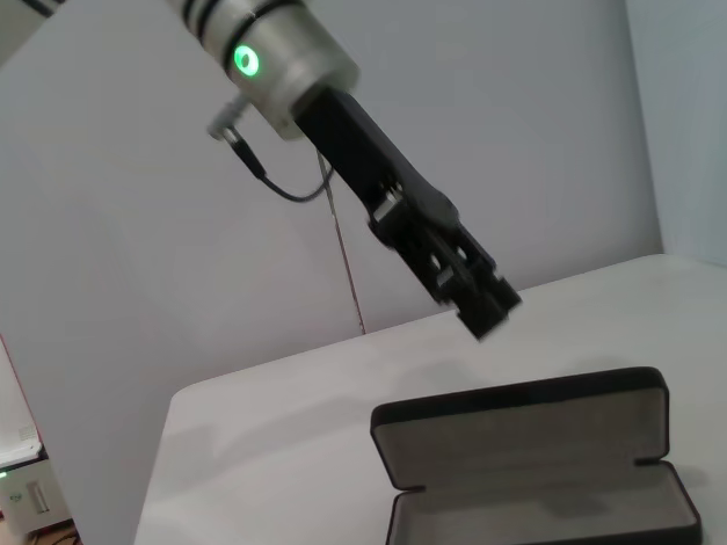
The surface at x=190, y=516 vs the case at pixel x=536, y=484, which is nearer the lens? the case at pixel x=536, y=484
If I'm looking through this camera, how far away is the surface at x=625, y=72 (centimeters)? 78.0 centimetres
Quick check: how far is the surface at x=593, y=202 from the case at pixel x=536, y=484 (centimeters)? 47.8 centimetres
